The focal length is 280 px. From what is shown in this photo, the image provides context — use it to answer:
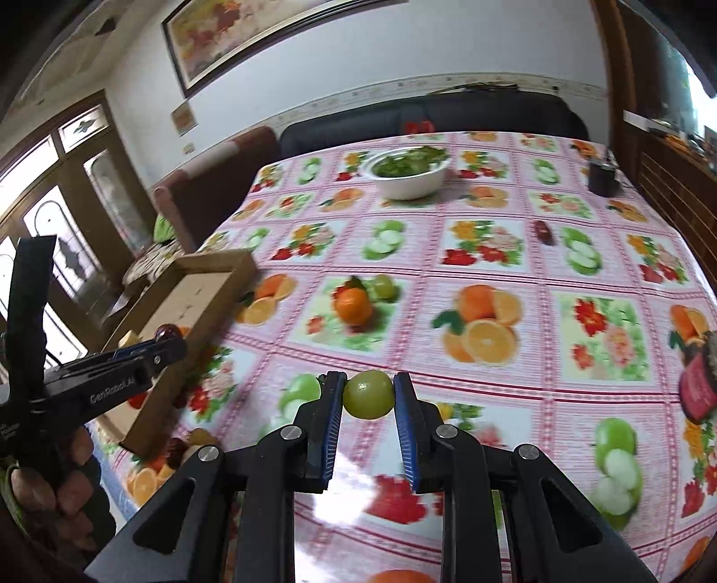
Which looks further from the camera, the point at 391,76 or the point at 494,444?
the point at 391,76

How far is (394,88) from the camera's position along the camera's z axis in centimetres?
127.2

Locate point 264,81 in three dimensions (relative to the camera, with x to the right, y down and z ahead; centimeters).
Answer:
(-72.3, -161.9, 136.6)

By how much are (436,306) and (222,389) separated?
0.22 metres

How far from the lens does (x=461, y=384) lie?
0.19m

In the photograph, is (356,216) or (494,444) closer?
(494,444)

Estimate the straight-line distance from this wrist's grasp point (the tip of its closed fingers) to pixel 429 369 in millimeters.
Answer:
90

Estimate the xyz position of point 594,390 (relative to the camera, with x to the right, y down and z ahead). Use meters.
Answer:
(0.171, 0.061, 0.146)

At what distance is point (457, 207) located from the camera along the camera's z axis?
35.6 centimetres

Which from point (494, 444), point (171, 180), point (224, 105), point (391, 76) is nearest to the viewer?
point (494, 444)

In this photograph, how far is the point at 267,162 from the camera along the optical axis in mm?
1631

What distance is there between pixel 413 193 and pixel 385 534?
1.336 ft

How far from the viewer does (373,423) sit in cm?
18.5

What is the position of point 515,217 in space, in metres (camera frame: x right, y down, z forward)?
(0.197, -0.120, 0.312)

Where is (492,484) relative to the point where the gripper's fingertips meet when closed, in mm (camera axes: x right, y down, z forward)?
(36, 14, -67)

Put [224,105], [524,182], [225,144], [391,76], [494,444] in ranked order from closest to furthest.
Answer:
[494,444], [524,182], [391,76], [225,144], [224,105]

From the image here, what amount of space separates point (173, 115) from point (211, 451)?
2996 millimetres

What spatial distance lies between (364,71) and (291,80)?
1.707ft

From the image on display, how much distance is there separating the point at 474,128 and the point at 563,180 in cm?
103.7

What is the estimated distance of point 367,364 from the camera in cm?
22.2

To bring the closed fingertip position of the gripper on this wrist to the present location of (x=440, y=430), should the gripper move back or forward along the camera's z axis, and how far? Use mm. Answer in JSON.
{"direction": "back", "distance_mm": 51}

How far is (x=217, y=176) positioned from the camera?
4.227 feet

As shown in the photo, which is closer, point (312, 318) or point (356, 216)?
point (312, 318)

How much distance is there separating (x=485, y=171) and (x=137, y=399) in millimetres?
618

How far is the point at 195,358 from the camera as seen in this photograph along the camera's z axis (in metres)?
0.27

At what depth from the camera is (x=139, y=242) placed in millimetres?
2384

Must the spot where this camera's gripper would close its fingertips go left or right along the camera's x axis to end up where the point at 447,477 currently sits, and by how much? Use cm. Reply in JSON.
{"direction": "right", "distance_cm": 2.1}
